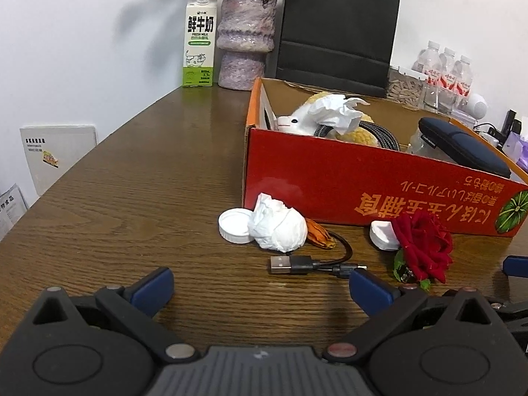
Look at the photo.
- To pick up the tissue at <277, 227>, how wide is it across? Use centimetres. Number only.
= 4.0
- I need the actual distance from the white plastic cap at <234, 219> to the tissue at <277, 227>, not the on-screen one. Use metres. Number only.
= 0.035
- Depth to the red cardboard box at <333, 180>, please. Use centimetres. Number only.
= 19.3
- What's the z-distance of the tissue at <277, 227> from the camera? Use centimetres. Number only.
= 17.8
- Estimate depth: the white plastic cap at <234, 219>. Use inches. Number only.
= 7.7
